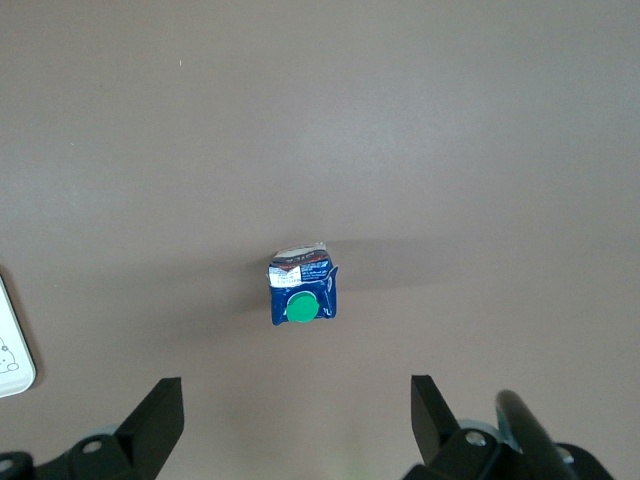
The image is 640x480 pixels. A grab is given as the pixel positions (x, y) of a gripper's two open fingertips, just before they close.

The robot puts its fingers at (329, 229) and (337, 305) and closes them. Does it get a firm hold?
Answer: No

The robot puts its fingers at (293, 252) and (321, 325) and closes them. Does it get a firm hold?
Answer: Yes

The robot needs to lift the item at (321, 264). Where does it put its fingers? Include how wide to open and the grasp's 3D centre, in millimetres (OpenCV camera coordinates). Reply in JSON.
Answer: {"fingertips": [[263, 292], [344, 284]], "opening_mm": 90, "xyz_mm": [-21, 52, 431]}

